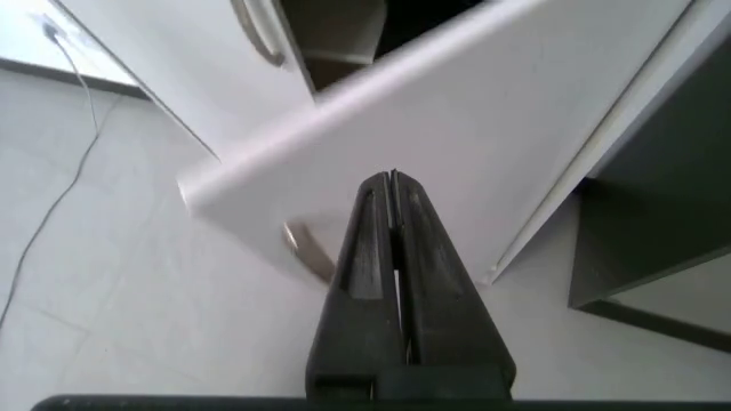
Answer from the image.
Q1. Say which is more distant from the camera: pixel column 657, row 187 or pixel column 142, row 131. Answer in JSON.
A1. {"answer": "pixel column 142, row 131"}

Q2. depth from camera for pixel column 688, row 150
I need it in inches. A rough figure will do. Answer in JSON.
A2. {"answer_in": 21}

Q3. Tell me how far into the scene pixel column 578, row 305 sits, measured from the camera. I need it in inches. A rough figure will do. Answer in JSON.
A3. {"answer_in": 33}

Q4. Could you check which is nearer to the camera, pixel column 63, row 270 or pixel column 629, row 249? Answer in JSON.
A4. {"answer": "pixel column 629, row 249"}

Q5. From the camera, how far is pixel column 151, row 203? I need it in inches. A rough figure will do. Answer in JSON.
A5. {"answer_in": 48}

Q6. Estimate the real-world distance between pixel column 688, row 150 and pixel column 63, row 270. I need it in inches. A rough figure will do. Answer in JSON.
A6. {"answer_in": 63}

Q7. Please estimate how far pixel column 578, row 305 lies from pixel column 151, row 203. I need it in inches. A rough figure will do. Answer in JSON.
A7. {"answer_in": 49}

